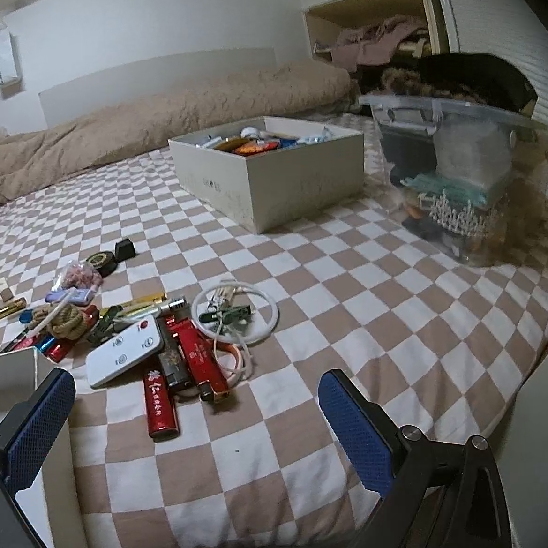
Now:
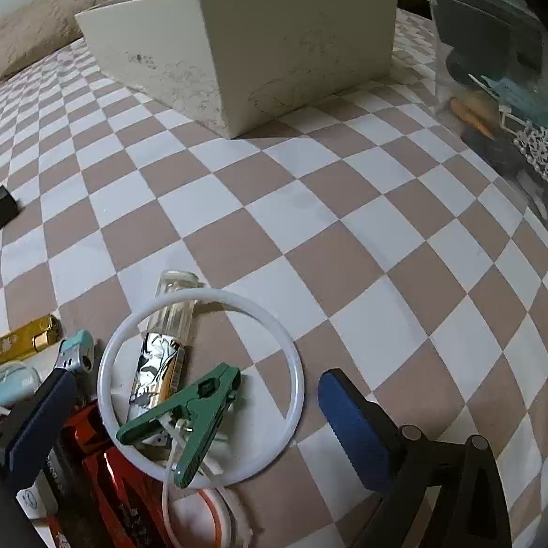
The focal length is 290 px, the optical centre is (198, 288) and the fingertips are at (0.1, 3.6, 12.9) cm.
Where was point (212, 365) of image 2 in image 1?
[240, 305]
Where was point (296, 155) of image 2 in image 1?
[288, 241]
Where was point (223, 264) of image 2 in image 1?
[246, 279]
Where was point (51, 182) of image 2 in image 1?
[156, 244]
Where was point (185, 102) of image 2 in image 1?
[234, 213]
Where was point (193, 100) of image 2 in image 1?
[239, 212]
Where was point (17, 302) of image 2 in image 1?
[139, 290]
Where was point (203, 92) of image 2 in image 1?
[244, 209]
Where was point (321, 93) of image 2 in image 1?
[310, 209]
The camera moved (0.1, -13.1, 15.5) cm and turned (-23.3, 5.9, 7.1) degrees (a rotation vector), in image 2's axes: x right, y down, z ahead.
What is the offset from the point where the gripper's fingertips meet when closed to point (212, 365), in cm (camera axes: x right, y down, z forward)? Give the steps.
Same point in image 1: (240, 305)
Lens distortion: small
Without the rotation = (240, 305) rotated by (23.3, -5.9, -7.1) degrees = (205, 180)
Shift in y = 180 - 365 = -185 px
Pixels from centre = 180 - 288 = -108 px
Depth = (focal length × move down - pixels from centre × move ahead) / shift = (290 × (-13.1) - (-108) × 15.5) / (-185) = (-3799 - (-1674)) / (-185) = -2125 / (-185) = 11.5 cm
Right of the camera = (x - centre x) × depth / focal length = (212 - 198) × 11.5 / 290 = 0.6 cm
Down from the camera = (y - centre y) × depth / focal length = (365 - 288) × 11.5 / 290 = 3.1 cm
From the fingertips = (right, down, depth) - fingertips = (0.6, 3.1, 11.5) - (0.1, 3.6, 12.9) = (0.5, -0.5, -1.4) cm
Is that point where the fingertips would close? yes
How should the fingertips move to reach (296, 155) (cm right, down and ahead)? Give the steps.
Same point in image 1: (288, 241)
Lens distortion: too large to triangulate
Depth ≈ 17.1 cm
Right of the camera ≈ 6.5 cm
Down from the camera ≈ -8.9 cm
From the fingertips = (right, down, depth) - fingertips = (6.5, -8.9, 17.1) - (0.1, 3.6, 12.9) = (6.4, -12.5, 4.2) cm
Is that point where the fingertips would close? no
